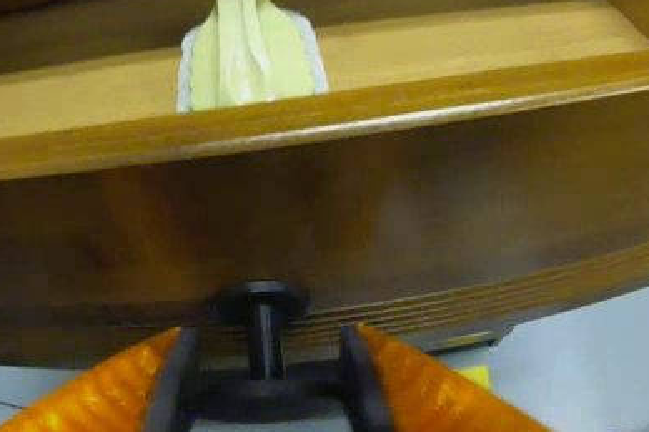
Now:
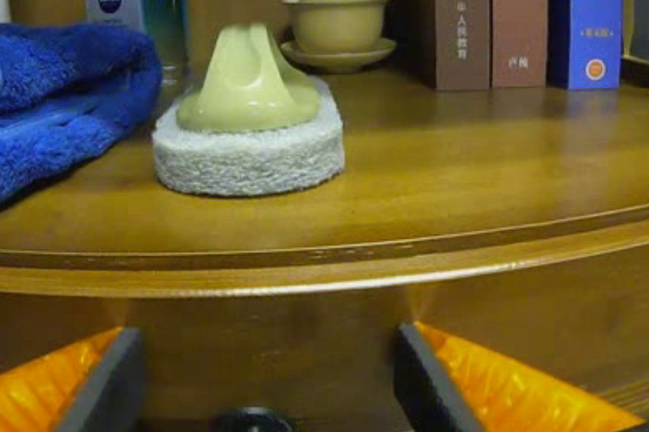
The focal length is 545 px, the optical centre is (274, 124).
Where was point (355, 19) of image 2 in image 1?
out of view
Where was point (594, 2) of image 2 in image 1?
out of view
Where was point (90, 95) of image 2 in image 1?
out of view
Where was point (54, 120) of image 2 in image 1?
out of view
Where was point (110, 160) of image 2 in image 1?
out of view
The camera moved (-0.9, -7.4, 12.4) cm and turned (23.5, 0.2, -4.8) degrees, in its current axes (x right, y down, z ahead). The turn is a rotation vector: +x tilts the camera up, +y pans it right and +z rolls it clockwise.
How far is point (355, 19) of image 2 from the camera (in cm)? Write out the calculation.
Match in image 1: out of view, so can't triangulate
Estimated depth ≈ 37.7 cm
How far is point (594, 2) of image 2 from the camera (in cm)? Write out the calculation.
Match in image 1: out of view, so can't triangulate
Estimated depth ≈ 29.0 cm
